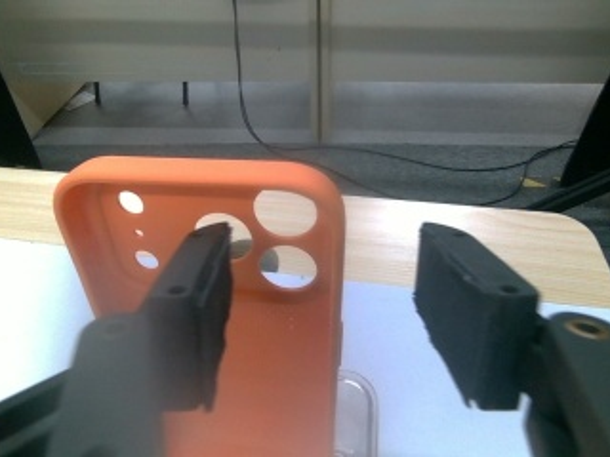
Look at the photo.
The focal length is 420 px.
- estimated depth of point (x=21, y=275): 10.6 inches
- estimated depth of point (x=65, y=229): 4.2 inches
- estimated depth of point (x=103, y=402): 2.0 inches
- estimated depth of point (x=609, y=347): 2.5 inches
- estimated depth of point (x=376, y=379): 8.5 inches
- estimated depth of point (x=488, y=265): 3.1 inches
